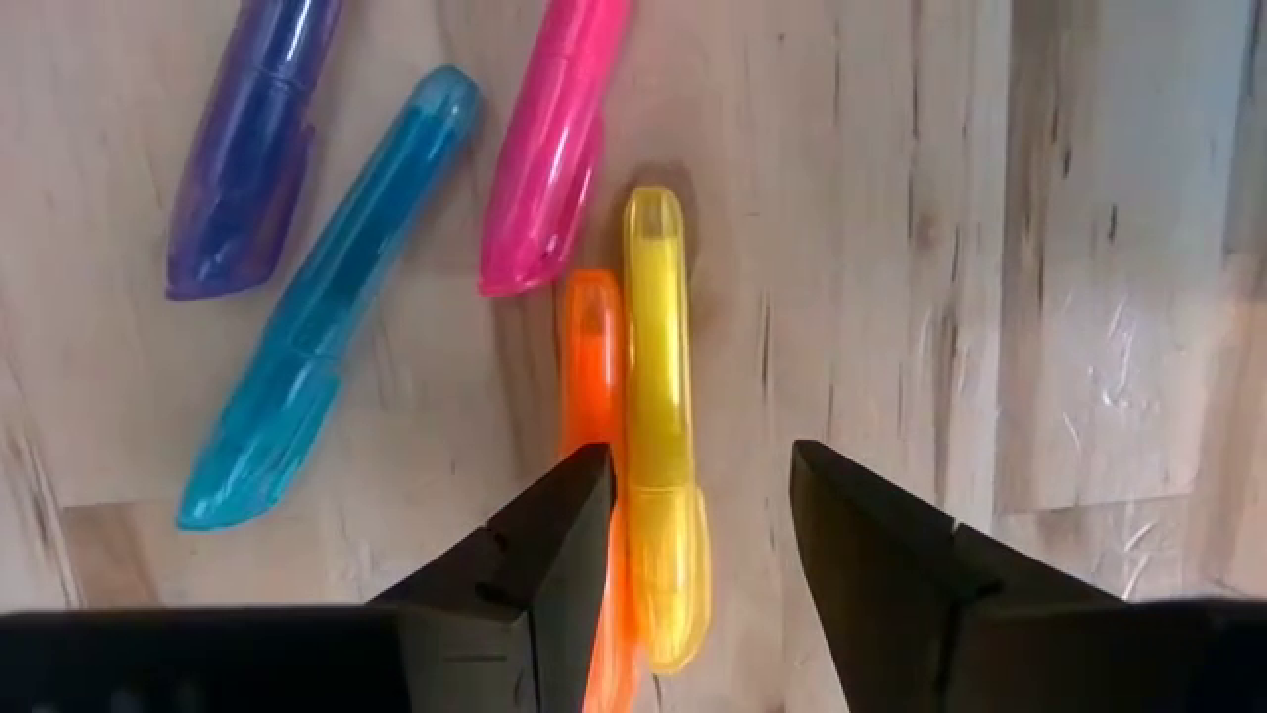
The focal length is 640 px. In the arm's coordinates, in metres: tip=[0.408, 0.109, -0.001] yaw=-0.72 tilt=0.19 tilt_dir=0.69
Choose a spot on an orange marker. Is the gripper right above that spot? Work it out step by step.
Orange marker: at (590, 377)
Spot straight below the gripper: (703, 455)
Offset right in the image ≈ -0.020 m
Offset up in the image ≈ 0.014 m
Image right, in the arm's axes = (cos(yaw), sin(yaw)) = (cos(-0.72), sin(-0.72)) = (0.752, -0.659)
Image up, in the arm's axes = (-sin(yaw), cos(yaw)) = (0.659, 0.752)
Move = offset right · image right + offset up · image up = -0.020 · (0.752, -0.659) + 0.014 · (0.659, 0.752) = (-0.006, 0.024) m
New position = tip + move = (0.408, 0.109) + (-0.006, 0.024) = (0.402, 0.133) m
Length of the move = √((-0.006)² + 0.024²) = 0.025 m
Lined up (within 0.02 m)? 0.025 ≥ 0.02, so no
